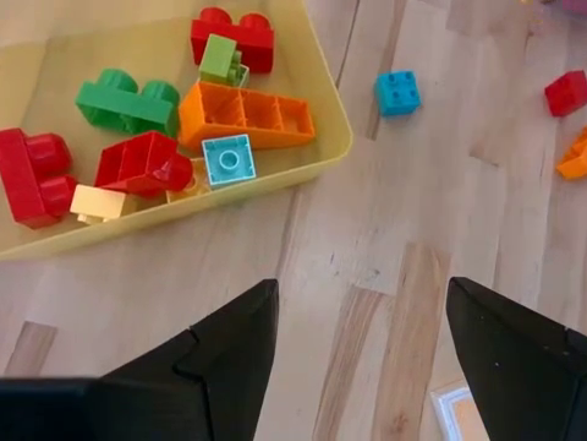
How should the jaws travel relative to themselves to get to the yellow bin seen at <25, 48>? Shift 25.2cm to the left, 8.0cm up and 23.9cm forward.
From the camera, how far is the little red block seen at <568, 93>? About 37.3cm from the camera.
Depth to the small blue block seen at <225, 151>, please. About 28.2cm.
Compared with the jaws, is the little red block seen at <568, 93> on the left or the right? Confirmed: right.
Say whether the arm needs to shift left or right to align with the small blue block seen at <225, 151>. Easy: left.
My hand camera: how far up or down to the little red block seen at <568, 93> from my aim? Move 4.5cm up.
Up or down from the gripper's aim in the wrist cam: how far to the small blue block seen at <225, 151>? That's 0.8cm up, gripper frame.
